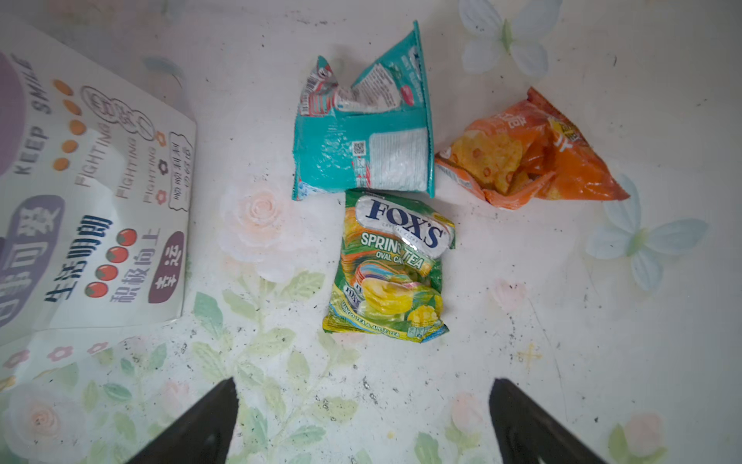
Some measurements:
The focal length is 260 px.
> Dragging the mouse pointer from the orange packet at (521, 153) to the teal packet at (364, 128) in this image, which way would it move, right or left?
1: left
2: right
1: left
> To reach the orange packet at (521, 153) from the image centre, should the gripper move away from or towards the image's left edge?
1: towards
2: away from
2: away from
